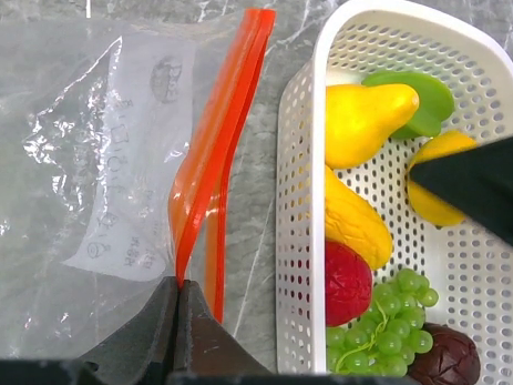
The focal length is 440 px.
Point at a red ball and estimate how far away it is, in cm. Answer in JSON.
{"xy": [348, 273], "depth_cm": 31.8}
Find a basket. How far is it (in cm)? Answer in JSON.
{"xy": [483, 280], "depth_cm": 40.4}
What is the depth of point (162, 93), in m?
0.338
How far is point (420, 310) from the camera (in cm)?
37.9
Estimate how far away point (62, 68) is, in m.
0.309
